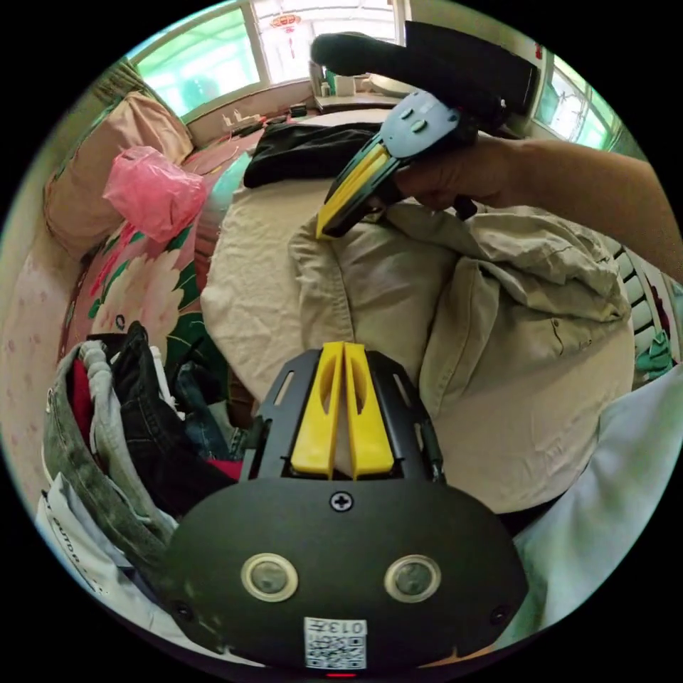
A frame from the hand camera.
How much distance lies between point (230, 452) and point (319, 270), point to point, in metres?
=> 0.247
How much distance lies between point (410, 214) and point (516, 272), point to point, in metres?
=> 0.158
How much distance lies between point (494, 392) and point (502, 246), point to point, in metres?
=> 0.178
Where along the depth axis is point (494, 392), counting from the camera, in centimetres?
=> 18.4
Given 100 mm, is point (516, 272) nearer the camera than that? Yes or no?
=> No
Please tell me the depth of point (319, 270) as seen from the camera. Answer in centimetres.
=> 20.7
